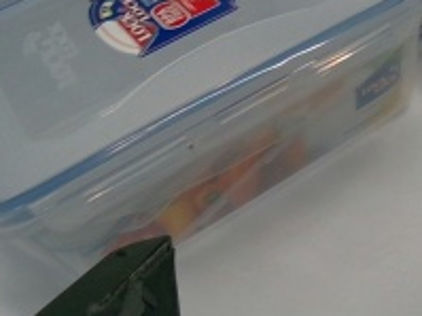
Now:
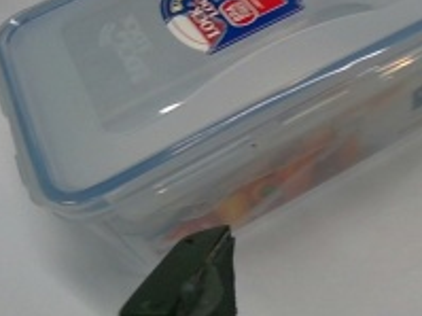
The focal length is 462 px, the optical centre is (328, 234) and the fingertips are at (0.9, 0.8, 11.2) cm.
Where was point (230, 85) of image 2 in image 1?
[163, 87]
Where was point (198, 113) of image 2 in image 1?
[129, 116]
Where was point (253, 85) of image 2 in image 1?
[187, 86]
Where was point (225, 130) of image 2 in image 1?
[159, 131]
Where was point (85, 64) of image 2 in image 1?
[8, 73]
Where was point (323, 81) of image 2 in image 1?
[260, 77]
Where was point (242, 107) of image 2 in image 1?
[176, 107]
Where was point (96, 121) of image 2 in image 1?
[18, 130]
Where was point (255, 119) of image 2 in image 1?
[190, 119]
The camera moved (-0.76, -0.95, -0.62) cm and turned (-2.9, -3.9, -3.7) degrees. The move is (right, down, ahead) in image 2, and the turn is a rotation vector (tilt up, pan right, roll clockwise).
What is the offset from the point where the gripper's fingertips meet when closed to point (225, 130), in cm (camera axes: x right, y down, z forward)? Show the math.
In image 1: (159, 131)
Lens distortion: small
With the camera's turn undone = (159, 131) rotated by (2.9, 3.9, 3.7) degrees = (199, 99)
Shift in y = 99 − 130 = -31 px
Pixels from centre = 99 − 234 = -135 px
Depth = (focal length × move down − pixels from centre × move ahead) / shift = (462 × (-0.95) − (-135) × (-0.62)) / (-31) = (-438.9 − 83.7) / (-31) = -522.6 / (-31) = 16.9 cm
Right of the camera = (x − centre x) × depth / focal length = (225 − 328) × 16.9 / 462 = -3.8 cm
Down from the camera = (y − centre y) × depth / focal length = (130 − 234) × 16.9 / 462 = -3.8 cm
From the fingertips = (right, down, depth) − fingertips = (-3.8, -3.8, 16.9) − (0.9, 0.8, 11.2) = (-4.7, -4.6, 5.7) cm
Between the fingers? no
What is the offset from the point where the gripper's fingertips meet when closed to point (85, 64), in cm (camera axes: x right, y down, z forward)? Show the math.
In image 1: (8, 73)
Lens distortion: small
With the camera's turn undone = (8, 73) rotated by (2.9, 3.9, 3.7) degrees = (58, 35)
Shift in y = 35 − 64 = -29 px
Pixels from centre = 35 − 234 = -199 px
Depth = (focal length × move down − pixels from centre × move ahead) / shift = (462 × (-0.95) − (-199) × (-0.62)) / (-29) = (-438.9 − 123.38) / (-29) = -562.28 / (-29) = 19.4 cm
Right of the camera = (x − centre x) × depth / focal length = (85 − 328) × 19.4 / 462 = -10.2 cm
Down from the camera = (y − centre y) × depth / focal length = (64 − 234) × 19.4 / 462 = -7.1 cm
From the fingertips = (right, down, depth) − fingertips = (-10.2, -7.1, 19.4) − (0.9, 0.8, 11.2) = (-11.1, -7.9, 8.2) cm
Between the fingers? no
